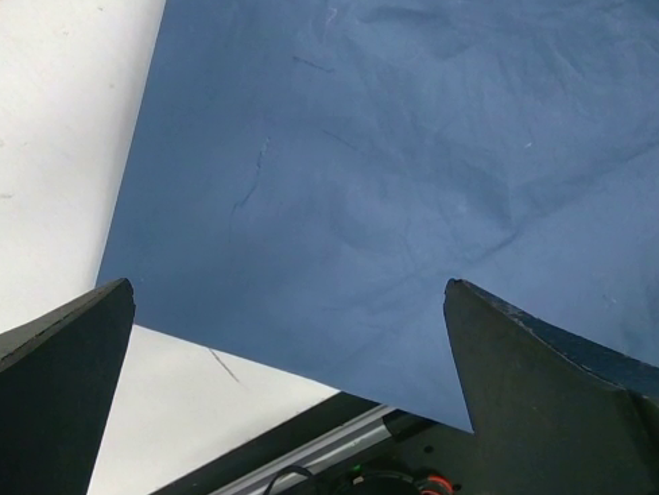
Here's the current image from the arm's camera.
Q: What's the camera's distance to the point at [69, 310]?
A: 110mm
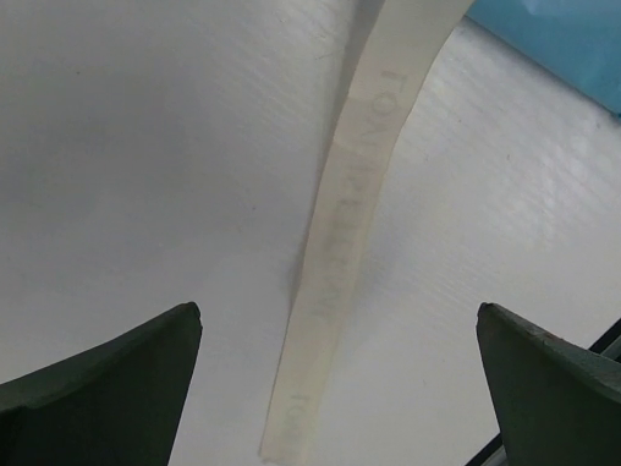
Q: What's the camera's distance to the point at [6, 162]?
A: 166mm
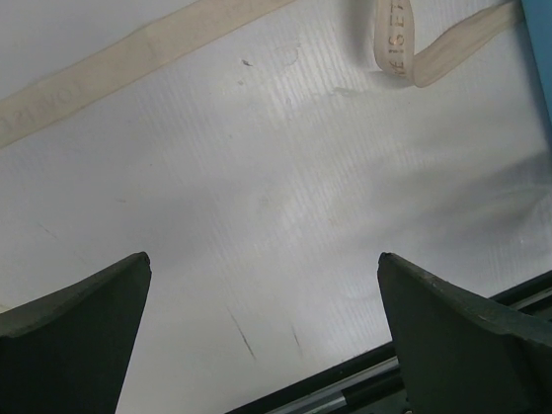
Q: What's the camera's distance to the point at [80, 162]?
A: 264mm
